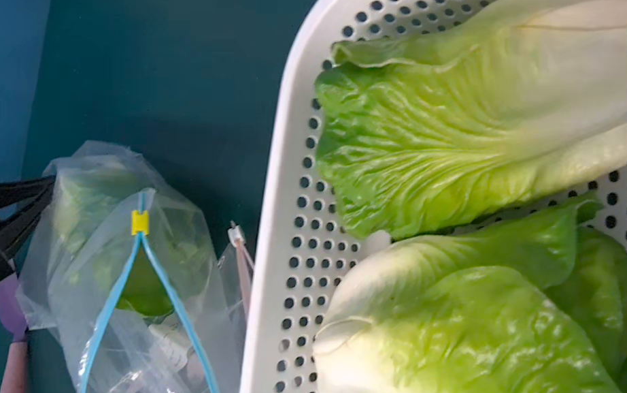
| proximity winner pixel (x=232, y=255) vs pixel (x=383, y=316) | Pixel (x=383, y=316). |
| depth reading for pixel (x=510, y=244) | 18.7 cm. |
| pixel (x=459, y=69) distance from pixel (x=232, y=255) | 28.1 cm. |
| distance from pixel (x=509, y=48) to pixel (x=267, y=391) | 22.0 cm. |
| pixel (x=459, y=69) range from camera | 19.0 cm. |
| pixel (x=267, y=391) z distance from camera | 27.9 cm. |
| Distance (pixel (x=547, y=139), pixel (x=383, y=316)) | 10.4 cm. |
